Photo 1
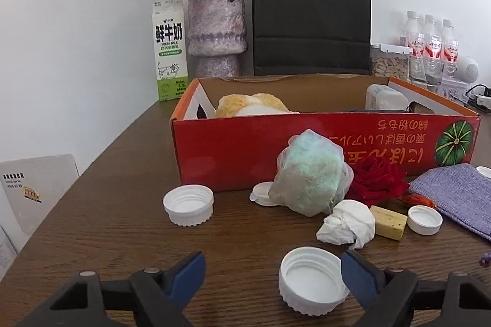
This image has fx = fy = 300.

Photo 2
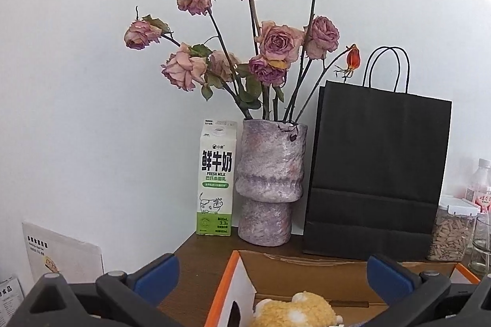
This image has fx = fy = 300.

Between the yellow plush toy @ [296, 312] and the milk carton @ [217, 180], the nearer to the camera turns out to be the yellow plush toy.
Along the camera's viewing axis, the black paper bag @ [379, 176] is 52 cm out.
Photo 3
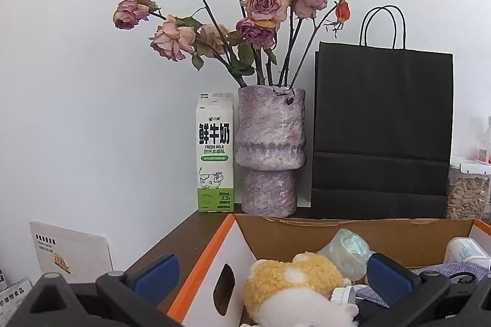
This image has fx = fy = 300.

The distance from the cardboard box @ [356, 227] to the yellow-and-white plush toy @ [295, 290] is 15 cm.
